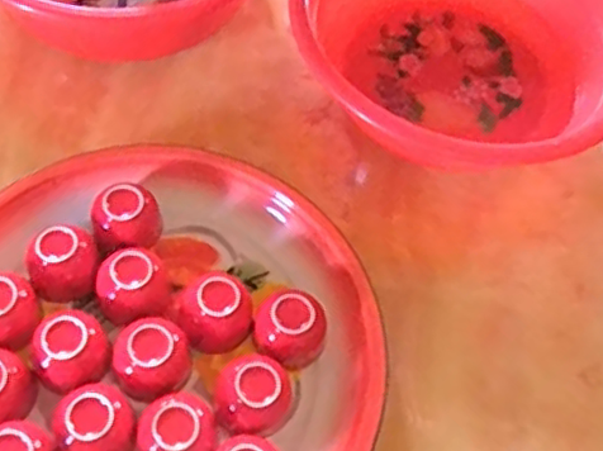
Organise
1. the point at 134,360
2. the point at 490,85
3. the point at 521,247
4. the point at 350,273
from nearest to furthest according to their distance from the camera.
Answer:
the point at 134,360
the point at 350,273
the point at 521,247
the point at 490,85

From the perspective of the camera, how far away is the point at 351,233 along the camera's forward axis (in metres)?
0.641

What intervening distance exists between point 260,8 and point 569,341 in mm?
422

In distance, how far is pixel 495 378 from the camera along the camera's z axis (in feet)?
1.971

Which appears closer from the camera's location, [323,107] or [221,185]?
[221,185]

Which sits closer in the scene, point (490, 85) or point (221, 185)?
point (221, 185)

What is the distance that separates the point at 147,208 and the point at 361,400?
0.217 metres

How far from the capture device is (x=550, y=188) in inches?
27.56

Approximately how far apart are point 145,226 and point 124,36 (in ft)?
0.675

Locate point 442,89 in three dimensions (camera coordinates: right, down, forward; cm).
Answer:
(13.2, -12.7, 72.1)

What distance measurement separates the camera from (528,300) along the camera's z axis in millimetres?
641

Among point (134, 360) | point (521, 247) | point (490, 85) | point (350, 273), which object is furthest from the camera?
point (490, 85)

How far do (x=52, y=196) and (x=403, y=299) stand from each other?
289 mm

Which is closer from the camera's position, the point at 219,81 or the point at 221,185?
the point at 221,185

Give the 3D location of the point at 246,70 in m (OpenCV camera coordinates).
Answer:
(-0.052, -0.147, 0.723)

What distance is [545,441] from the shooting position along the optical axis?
57.7 cm

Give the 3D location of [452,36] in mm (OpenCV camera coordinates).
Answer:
(150, -187, 760)

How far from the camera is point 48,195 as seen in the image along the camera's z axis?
602 millimetres

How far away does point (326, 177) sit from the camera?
0.681 metres

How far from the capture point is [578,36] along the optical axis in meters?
0.723

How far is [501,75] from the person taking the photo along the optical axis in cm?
74.6

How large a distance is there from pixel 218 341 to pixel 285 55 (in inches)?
11.97

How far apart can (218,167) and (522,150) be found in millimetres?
244
